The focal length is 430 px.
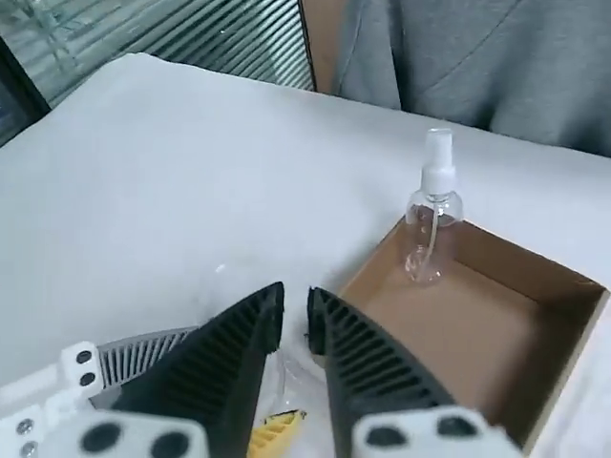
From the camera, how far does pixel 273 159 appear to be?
555 millimetres

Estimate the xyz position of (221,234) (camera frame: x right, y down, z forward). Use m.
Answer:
(-0.104, 0.006, 0.479)

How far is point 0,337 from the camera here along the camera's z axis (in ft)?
1.409

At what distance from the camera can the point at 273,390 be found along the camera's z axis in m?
0.354

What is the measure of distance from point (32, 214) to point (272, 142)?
1.033ft

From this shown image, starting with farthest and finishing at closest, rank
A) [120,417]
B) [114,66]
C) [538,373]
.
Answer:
[114,66], [538,373], [120,417]

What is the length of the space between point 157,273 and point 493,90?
0.436 m

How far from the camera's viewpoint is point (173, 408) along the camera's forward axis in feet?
0.280

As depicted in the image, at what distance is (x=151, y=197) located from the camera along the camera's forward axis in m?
0.533

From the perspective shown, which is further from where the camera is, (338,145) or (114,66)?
(114,66)

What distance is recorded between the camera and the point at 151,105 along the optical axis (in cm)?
67.2

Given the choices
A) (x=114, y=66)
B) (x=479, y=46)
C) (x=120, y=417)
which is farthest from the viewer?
(x=114, y=66)

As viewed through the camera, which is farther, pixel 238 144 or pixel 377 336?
pixel 238 144

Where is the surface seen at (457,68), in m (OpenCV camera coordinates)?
(0.171, -0.192, 0.516)

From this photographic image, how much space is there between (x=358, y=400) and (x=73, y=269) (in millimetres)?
475

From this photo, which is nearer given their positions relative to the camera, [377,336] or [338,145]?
[377,336]

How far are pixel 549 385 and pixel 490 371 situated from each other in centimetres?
4.3

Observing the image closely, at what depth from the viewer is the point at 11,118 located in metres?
0.659

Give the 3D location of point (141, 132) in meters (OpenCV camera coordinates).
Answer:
(-0.252, -0.142, 0.629)

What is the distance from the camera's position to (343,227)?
0.470 metres

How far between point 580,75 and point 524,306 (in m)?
0.255

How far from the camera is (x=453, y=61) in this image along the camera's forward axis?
51.1cm

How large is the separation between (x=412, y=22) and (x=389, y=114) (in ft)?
0.386
